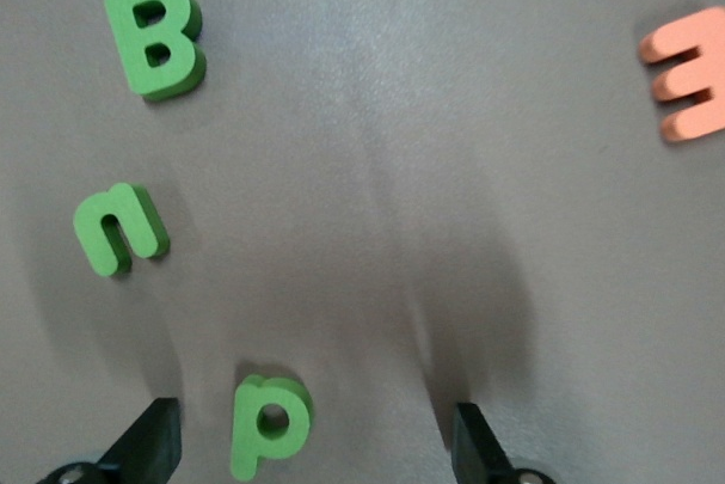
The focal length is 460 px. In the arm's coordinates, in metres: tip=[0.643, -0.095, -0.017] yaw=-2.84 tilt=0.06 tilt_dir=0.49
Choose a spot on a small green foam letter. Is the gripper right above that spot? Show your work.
Small green foam letter: at (164, 63)
Spot straight below the gripper: (317, 424)
Offset right in the image: about -0.042 m
Offset up in the image: about 0.121 m
Image right, in the arm's axes = (cos(yaw), sin(yaw)) = (cos(-2.84), sin(-2.84)) = (-0.955, -0.297)
Image up, in the arm's axes = (-sin(yaw), cos(yaw)) = (0.297, -0.955)
Move = offset right * image right + offset up * image up = -0.042 * (-0.955, -0.297) + 0.121 * (0.297, -0.955) = (0.076, -0.103) m
New position = tip + move = (0.643, -0.095) + (0.076, -0.103) = (0.719, -0.198) m
Distance to move = sqrt(0.076^2 + (-0.103)^2) = 0.128 m
Lined up (within 0.02 m)? 0.128 >= 0.02, so no
